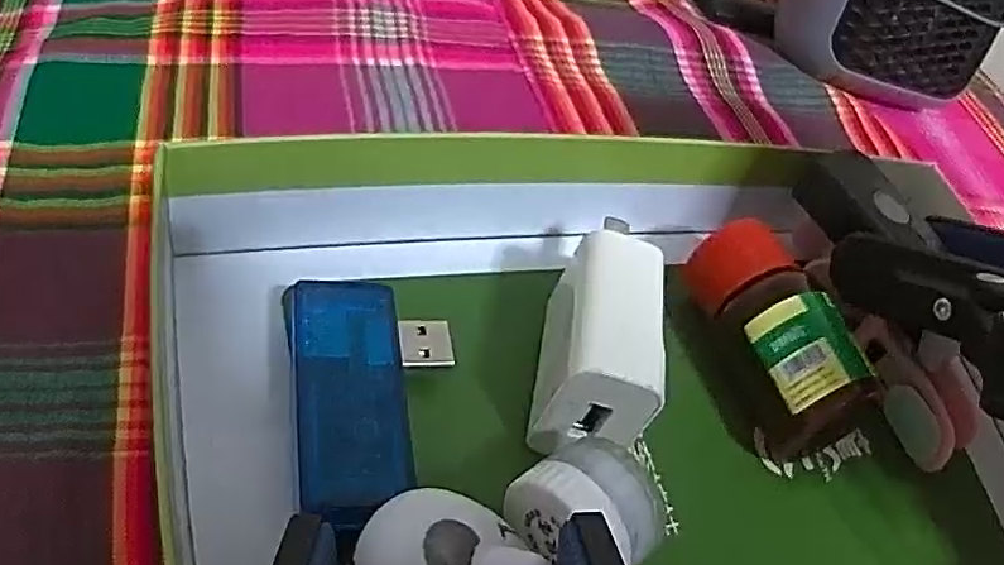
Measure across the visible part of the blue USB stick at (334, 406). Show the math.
Actual size ≈ 2.2 cm
Opposite edges: (293, 410), (406, 401)
Apparent size = √((406 - 293)² + (410 - 401)²) = 113 px
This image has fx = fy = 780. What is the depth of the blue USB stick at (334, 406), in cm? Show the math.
Distance = focal length × actual size / apparent size = 780 × 2.2 / 113 = 15.2 cm
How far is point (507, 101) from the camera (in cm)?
24.1
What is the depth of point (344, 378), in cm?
14.9
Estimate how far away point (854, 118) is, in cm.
29.2
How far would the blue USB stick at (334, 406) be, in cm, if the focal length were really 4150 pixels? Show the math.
Distance = focal length × actual size / apparent size = 4150 × 2.2 / 113 = 80.8 cm
